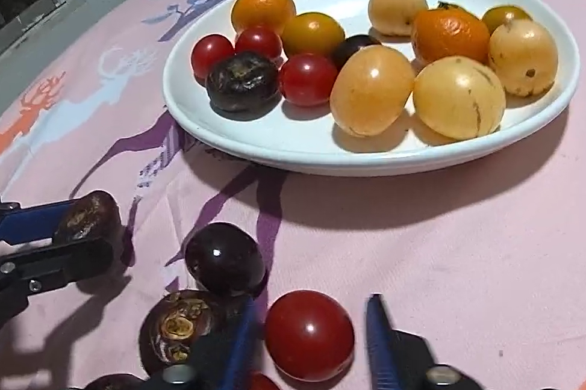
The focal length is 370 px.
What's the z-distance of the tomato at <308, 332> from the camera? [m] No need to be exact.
approximately 0.11 metres
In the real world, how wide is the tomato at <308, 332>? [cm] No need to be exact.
approximately 3 centimetres
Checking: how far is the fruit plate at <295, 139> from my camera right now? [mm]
approximately 184 millimetres
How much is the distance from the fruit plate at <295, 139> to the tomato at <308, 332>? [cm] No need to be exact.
approximately 11 centimetres
